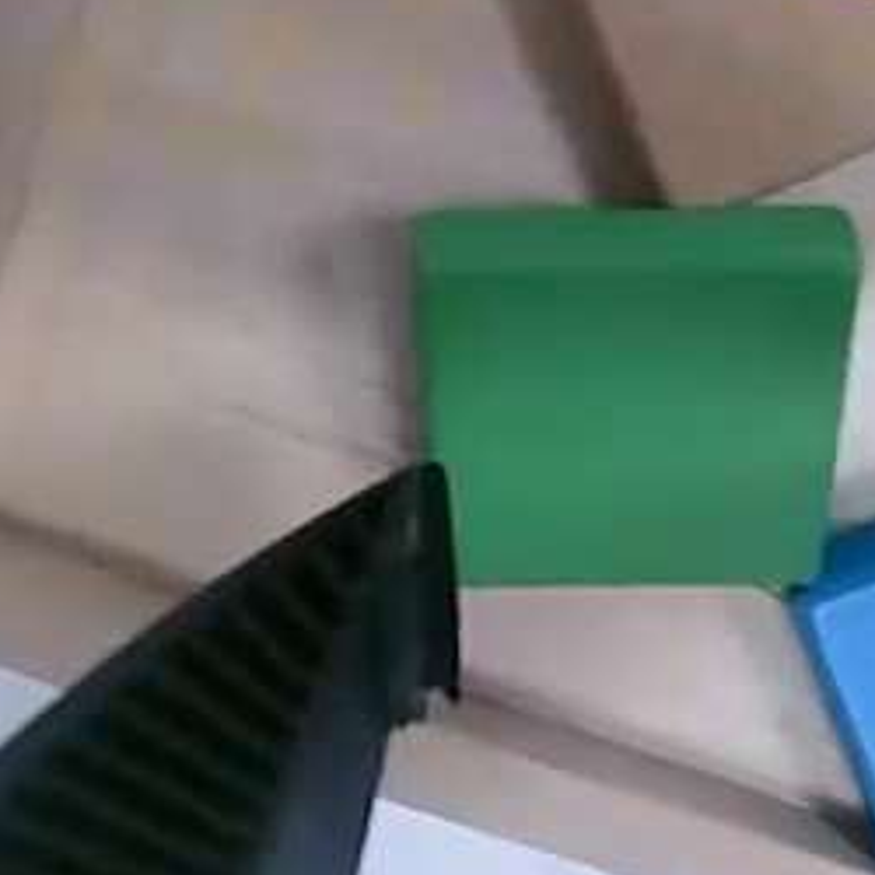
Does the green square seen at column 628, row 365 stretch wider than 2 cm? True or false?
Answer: True.
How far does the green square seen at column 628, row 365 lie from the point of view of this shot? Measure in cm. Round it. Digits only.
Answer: 14
